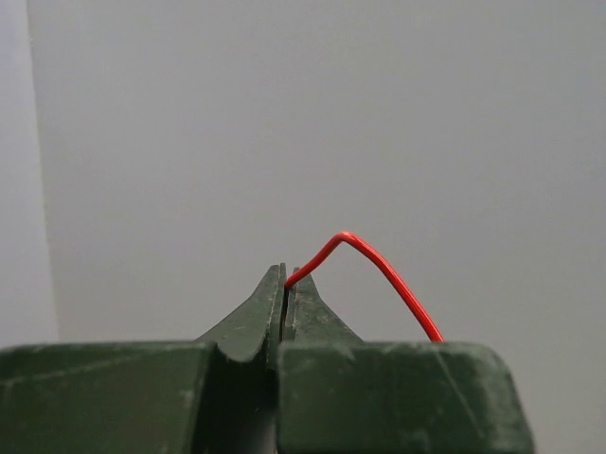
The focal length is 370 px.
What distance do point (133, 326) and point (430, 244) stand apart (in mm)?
449

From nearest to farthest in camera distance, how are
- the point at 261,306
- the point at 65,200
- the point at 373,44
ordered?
the point at 261,306 < the point at 373,44 < the point at 65,200

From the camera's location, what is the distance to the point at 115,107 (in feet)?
1.547

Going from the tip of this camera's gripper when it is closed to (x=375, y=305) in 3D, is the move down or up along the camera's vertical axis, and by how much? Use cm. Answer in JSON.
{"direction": "down", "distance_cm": 8.0}

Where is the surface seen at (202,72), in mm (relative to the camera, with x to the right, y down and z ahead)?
(-125, -193, 444)

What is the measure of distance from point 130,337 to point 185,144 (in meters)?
0.314

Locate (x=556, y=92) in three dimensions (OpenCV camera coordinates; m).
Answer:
(0.271, -0.152, 0.397)

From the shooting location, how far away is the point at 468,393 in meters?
0.031

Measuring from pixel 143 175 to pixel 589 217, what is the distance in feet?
1.809

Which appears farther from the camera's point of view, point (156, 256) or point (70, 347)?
point (156, 256)

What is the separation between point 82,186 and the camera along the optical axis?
1.671ft

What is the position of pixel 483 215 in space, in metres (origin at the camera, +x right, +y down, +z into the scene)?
(0.212, -0.021, 0.441)

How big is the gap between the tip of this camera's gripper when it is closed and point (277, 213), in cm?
33.2

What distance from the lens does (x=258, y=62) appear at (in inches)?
17.01

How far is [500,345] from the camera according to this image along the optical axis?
18.90 inches

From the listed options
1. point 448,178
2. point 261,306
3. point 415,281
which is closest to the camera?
point 261,306

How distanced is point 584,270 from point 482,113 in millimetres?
227

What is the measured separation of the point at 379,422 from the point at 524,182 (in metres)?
0.471

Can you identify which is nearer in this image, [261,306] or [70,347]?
[70,347]

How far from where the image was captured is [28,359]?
0.109 ft

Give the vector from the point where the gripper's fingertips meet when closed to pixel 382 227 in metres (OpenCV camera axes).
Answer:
(0.101, -0.022, 0.313)

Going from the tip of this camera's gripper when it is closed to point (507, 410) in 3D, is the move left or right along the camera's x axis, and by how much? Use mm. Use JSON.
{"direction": "right", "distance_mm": 23}

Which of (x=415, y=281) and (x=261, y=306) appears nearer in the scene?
(x=261, y=306)

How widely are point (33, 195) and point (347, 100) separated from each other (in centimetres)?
44.4

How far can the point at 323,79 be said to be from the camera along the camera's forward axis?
1.401 ft

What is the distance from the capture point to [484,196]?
1.427 feet

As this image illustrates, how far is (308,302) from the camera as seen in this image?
4.03 inches
